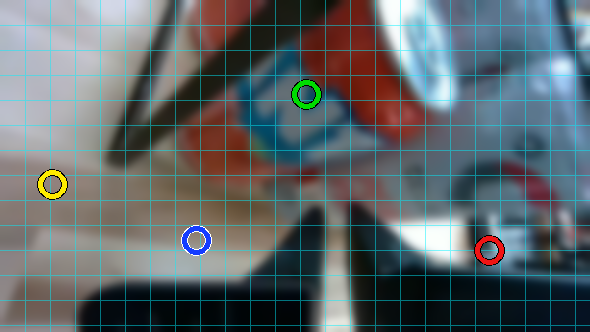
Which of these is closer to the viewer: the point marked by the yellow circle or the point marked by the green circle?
the point marked by the green circle

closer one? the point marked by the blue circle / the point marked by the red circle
the point marked by the blue circle

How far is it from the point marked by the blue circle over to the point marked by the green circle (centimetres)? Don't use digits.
thirteen centimetres

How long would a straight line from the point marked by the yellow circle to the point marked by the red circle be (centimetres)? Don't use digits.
sixty-seven centimetres

